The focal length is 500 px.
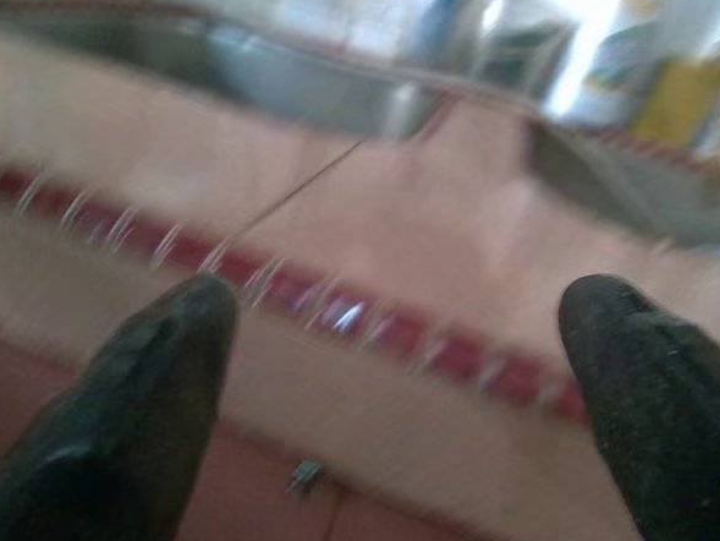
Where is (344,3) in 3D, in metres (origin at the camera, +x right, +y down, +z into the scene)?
(-0.021, -0.344, 0.632)

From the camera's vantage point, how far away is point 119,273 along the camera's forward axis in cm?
18.7

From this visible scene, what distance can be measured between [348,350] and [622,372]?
0.107m

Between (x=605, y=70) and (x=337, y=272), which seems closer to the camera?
(x=337, y=272)

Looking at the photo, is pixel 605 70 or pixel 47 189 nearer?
pixel 47 189

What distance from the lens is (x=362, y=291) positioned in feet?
0.633

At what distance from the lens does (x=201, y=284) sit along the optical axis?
0.094 m

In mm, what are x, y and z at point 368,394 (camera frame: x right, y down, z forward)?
(3, 45, 181)

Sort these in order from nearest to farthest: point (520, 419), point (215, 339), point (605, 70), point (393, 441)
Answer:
1. point (215, 339)
2. point (520, 419)
3. point (393, 441)
4. point (605, 70)

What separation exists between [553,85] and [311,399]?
48.9cm

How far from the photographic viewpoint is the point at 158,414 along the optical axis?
0.211 feet

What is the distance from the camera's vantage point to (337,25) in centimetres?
64.6

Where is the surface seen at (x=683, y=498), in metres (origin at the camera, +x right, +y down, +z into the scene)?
(0.042, 0.030, 0.064)

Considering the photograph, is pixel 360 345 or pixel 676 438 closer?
pixel 676 438

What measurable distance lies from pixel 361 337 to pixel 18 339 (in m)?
0.165

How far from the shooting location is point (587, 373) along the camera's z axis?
0.292 ft

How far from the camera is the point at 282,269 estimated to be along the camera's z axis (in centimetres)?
19.2

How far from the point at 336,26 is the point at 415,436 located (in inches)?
23.71

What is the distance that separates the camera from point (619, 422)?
7.7 centimetres

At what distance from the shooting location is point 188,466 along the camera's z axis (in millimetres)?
75

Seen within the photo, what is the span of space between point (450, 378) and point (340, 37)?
59.5 centimetres

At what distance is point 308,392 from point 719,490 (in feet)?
0.478

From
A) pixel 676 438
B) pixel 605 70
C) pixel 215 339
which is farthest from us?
pixel 605 70
